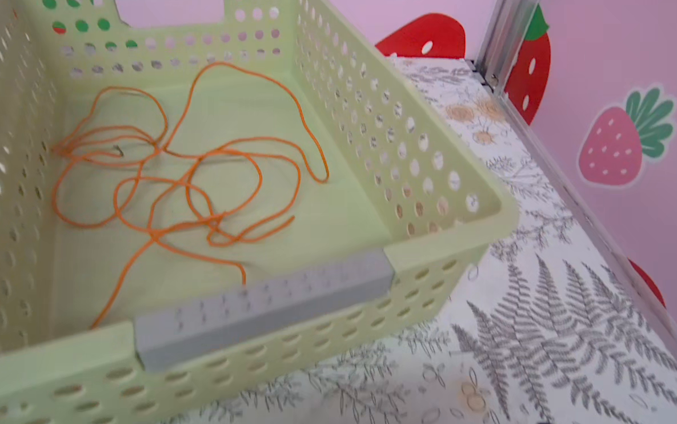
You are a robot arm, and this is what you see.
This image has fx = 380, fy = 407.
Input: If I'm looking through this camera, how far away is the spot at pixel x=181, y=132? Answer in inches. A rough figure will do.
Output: Approx. 12 inches
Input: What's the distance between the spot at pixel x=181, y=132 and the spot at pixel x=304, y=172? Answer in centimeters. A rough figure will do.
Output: Approx. 10 centimeters
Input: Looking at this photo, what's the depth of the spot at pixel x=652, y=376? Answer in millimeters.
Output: Approx. 201 millimeters
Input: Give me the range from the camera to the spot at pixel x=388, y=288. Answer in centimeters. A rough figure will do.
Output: Approx. 13 centimeters
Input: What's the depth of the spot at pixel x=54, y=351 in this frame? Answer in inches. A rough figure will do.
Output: Approx. 4 inches
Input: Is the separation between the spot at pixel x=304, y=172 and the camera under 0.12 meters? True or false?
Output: False
